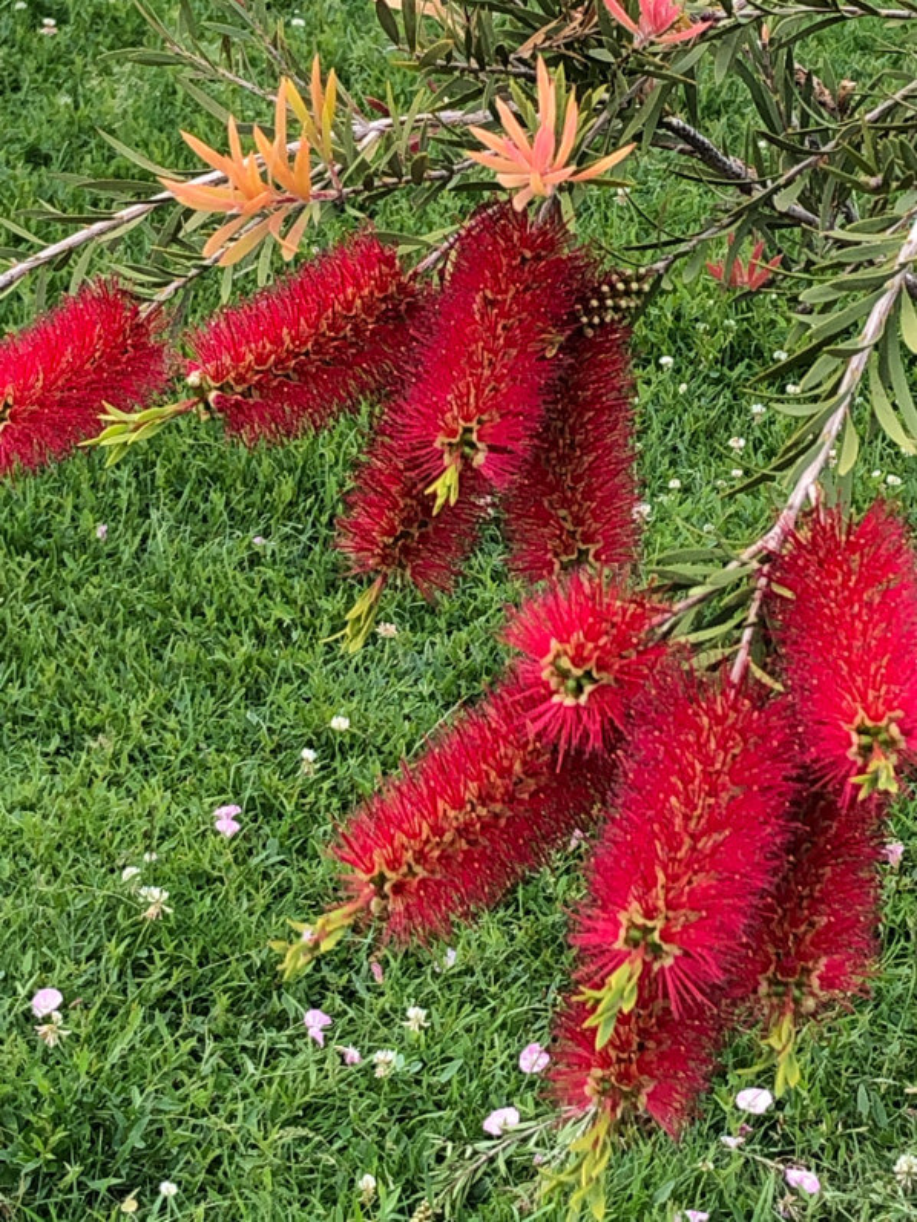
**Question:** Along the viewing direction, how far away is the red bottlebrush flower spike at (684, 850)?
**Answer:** 0.682 m

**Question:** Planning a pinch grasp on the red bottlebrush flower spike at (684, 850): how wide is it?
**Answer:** 0.052 m

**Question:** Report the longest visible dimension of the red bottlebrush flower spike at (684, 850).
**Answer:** 0.111 m

